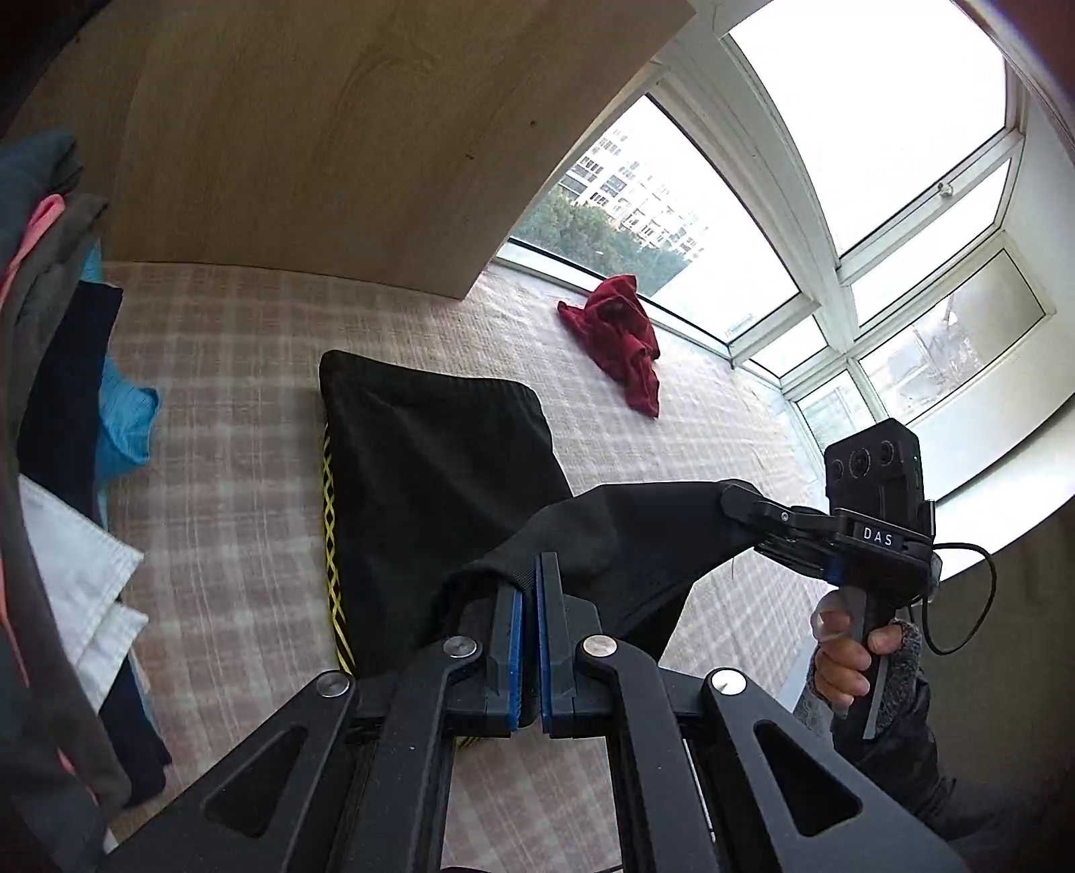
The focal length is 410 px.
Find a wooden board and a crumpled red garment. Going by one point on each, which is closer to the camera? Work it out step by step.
Wooden board: at (350, 135), depth ≈ 22.6 cm
Crumpled red garment: at (619, 335), depth ≈ 58.9 cm
Compare the depths: 22.6 < 58.9
Answer: wooden board
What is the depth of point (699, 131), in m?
0.36
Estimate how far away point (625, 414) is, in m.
0.57
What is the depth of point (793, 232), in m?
0.60
